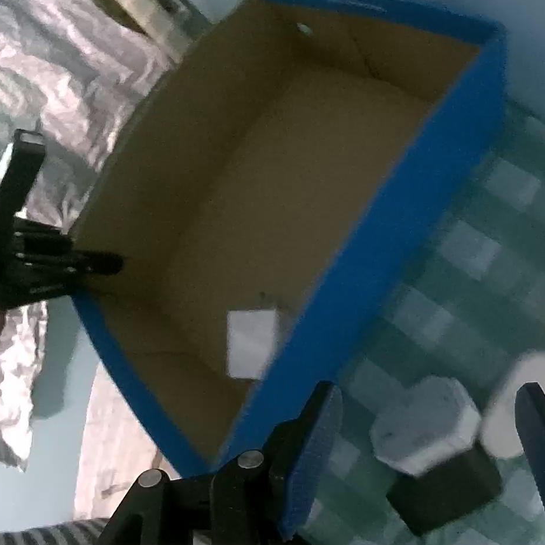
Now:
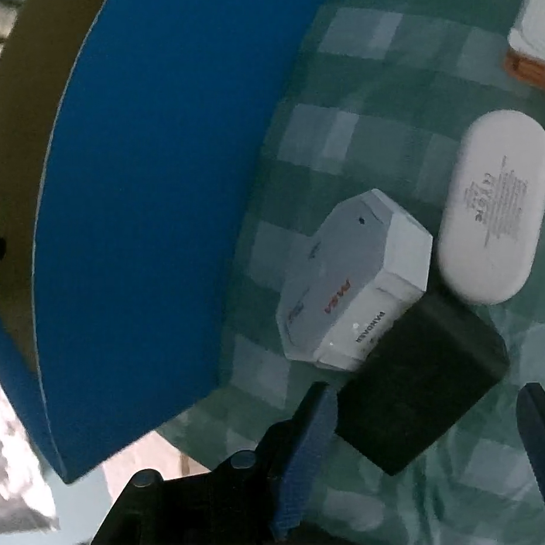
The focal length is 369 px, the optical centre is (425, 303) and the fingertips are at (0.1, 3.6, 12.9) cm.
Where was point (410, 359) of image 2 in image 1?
[449, 476]
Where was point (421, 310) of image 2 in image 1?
[465, 455]
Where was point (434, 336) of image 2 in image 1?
[465, 468]
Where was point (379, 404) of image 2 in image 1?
[421, 494]
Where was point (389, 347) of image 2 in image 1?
[441, 469]
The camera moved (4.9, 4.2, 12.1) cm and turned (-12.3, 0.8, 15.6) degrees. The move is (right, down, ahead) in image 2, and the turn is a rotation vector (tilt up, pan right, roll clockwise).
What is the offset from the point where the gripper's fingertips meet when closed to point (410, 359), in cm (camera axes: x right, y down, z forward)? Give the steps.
Match in image 1: (449, 476)
Lens distortion: too large to triangulate
Depth ≈ 14.2 cm
Right of the camera = (x − centre x) × depth ÷ focal length = (410 − 425) × 14.2 ÷ 369 = -0.6 cm
Down from the camera = (y − centre y) × depth ÷ focal length = (359 − 303) × 14.2 ÷ 369 = 2.2 cm
Offset = (right, down, depth) − fingertips = (-0.6, 2.2, 14.2) − (0.1, 3.6, 12.9) = (-0.7, -1.4, 1.3) cm
If I closed now, would that point be between the fingertips? no
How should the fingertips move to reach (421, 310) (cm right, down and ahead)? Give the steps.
Match in image 1: (465, 455)
Lens distortion: too large to triangulate
Depth ≈ 13.8 cm
Right of the camera = (x − centre x) × depth ÷ focal length = (421 − 425) × 13.8 ÷ 369 = -0.1 cm
Down from the camera = (y − centre y) × depth ÷ focal length = (310 − 303) × 13.8 ÷ 369 = 0.3 cm
Offset = (right, down, depth) − fingertips = (-0.1, 0.3, 13.8) − (0.1, 3.6, 12.9) = (-0.2, -3.3, 0.9) cm
If I closed now, would that point be between the fingertips? no
